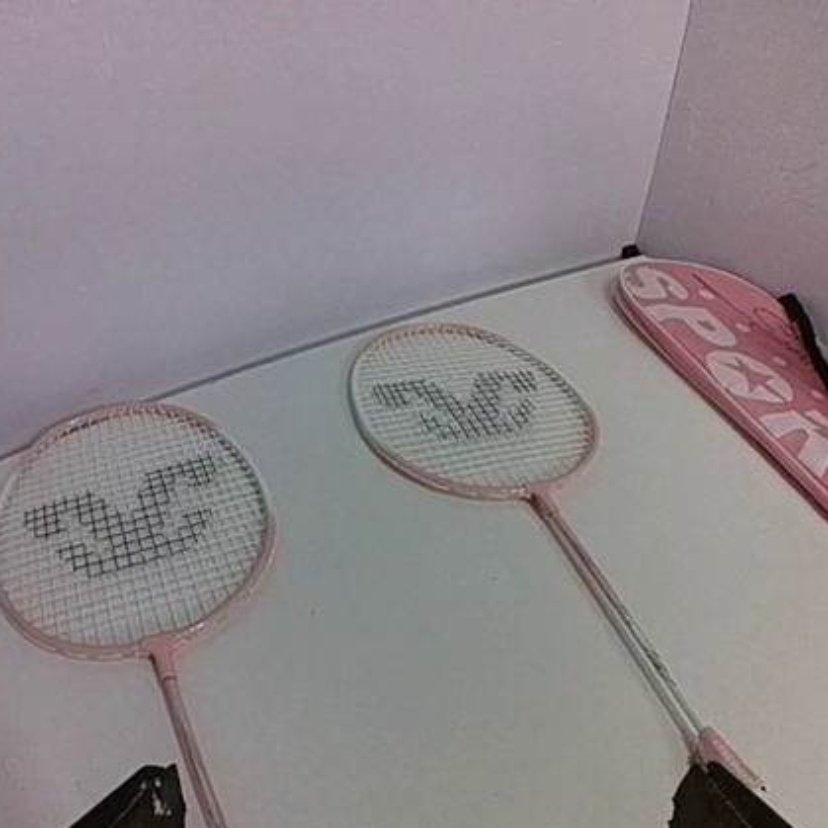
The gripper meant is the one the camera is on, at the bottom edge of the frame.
need to line the fingers up with the racket located at (131, 518), which way, left or right? Left
How far away along the pointing direction is the racket located at (131, 518) from the gripper fingertips? 0.304 meters
